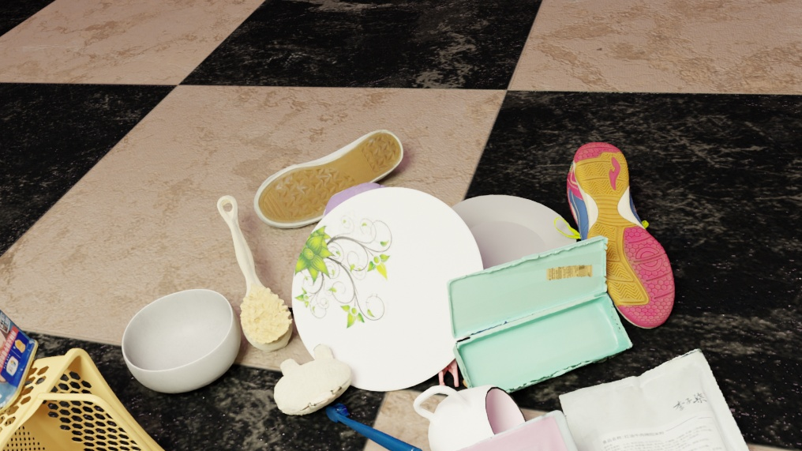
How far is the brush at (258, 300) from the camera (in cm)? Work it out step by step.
Opposite edges: (231, 195), (263, 351)
Actual size parallel to the image plane ≈ 19.8 cm
Apparent size = √((263 − 231)² + (351 − 195)²) = 159 px
Focal length ≈ 720 px
Depth = focal length × actual size / apparent size = 720 × 19.8 / 159 = 89.7 cm
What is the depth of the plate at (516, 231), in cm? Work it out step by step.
Opposite edges: (481, 258), (577, 232)
Actual size parallel to the image plane ≈ 12.6 cm
Apparent size = √((577 − 481)² + (258 − 232)²) = 99 px
Depth = focal length × actual size / apparent size = 720 × 12.6 / 99 = 91.6 cm
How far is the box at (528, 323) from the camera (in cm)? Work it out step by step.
Opposite edges: (455, 350), (613, 304)
Actual size parallel to the image plane ≈ 17.1 cm
Apparent size = √((613 − 455)² + (350 − 304)²) = 165 px
Depth = focal length × actual size / apparent size = 720 × 17.1 / 165 = 74.6 cm
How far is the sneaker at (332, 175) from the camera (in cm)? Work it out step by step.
Opposite edges: (256, 213), (403, 151)
Actual size parallel to the image plane ≈ 23.5 cm
Apparent size = √((403 − 256)² + (213 − 151)²) = 160 px
Depth = focal length × actual size / apparent size = 720 × 23.5 / 160 = 105.8 cm
